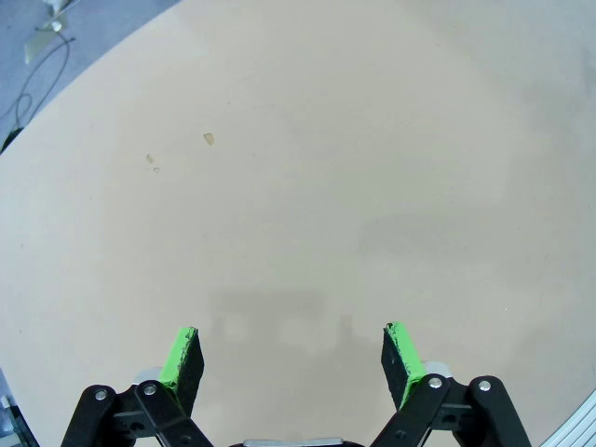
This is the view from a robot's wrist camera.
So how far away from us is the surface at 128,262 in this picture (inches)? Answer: 10.4 inches
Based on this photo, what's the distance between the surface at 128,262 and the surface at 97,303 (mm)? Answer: 52 millimeters
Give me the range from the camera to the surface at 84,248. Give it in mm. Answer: 271 millimeters
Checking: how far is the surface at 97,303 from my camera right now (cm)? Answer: 26.1 centimeters
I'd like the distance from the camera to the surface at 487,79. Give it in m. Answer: 0.256 meters
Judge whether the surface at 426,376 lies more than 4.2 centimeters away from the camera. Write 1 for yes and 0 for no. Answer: 1
